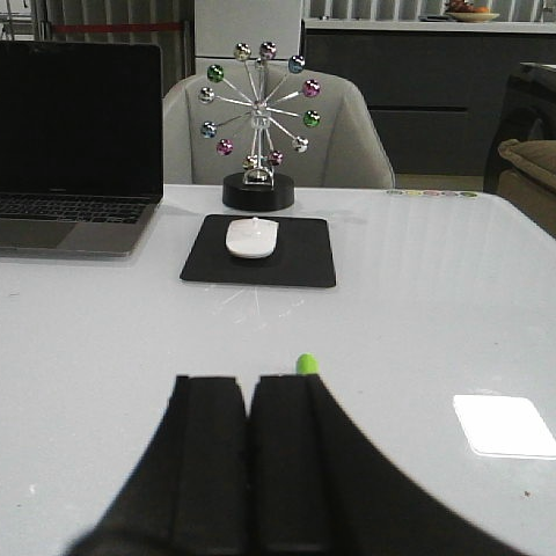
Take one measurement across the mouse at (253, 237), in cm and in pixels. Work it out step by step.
Actual size ≈ 5.7 cm
Edges: (226, 237), (276, 237)
Size in the image = 276 - 226 = 50 px
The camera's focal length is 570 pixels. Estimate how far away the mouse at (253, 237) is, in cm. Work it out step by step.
Distance from the camera = focal length × actual size / size in the image = 570 × 5.7 / 50 = 65.0 cm
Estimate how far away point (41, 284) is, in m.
0.60
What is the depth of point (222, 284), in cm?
58.9
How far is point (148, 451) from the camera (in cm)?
8.9
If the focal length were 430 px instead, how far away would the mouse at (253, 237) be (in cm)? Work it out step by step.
Distance from the camera = focal length × actual size / size in the image = 430 × 5.7 / 50 = 49.0 cm
